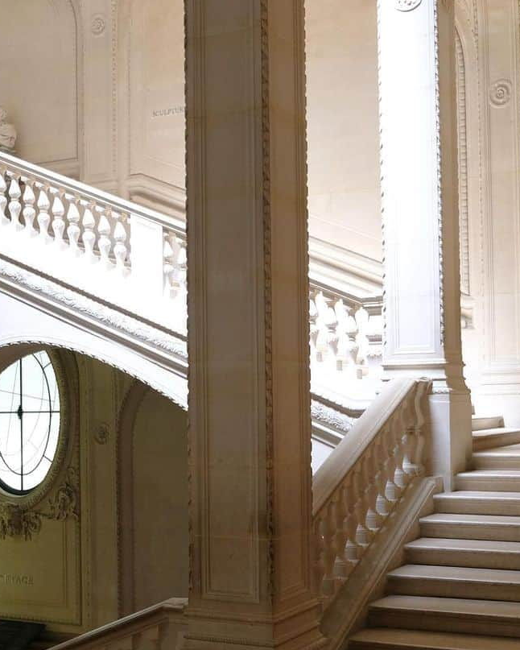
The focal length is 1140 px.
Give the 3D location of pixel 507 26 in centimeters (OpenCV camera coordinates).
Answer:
(255, -307, 1160)

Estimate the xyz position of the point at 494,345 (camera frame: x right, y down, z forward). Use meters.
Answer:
(2.37, 0.21, 11.51)

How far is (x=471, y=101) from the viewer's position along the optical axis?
473 inches

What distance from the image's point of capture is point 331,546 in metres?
6.61

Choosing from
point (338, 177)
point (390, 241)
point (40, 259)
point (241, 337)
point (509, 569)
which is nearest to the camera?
point (241, 337)

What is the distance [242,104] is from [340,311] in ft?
13.1

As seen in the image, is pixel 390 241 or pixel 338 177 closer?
pixel 390 241

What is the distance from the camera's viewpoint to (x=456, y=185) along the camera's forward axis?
345 inches

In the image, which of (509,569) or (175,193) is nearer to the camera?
(509,569)

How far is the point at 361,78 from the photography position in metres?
13.2

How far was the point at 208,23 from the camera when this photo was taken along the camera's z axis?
220 inches

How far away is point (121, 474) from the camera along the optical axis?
15.2m

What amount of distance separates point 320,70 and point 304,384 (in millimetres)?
8337

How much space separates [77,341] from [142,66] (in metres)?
5.23

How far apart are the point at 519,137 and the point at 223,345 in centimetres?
696

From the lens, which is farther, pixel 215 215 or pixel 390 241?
pixel 390 241

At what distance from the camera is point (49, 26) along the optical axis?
15.0 m

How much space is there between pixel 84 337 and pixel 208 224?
5.18 m

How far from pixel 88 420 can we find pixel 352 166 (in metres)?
5.10

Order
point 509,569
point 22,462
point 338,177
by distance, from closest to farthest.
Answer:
1. point 509,569
2. point 338,177
3. point 22,462

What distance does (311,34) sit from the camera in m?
13.5

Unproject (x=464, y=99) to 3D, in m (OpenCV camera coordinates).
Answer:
(2.20, -2.43, 12.21)

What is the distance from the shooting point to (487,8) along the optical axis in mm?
11626
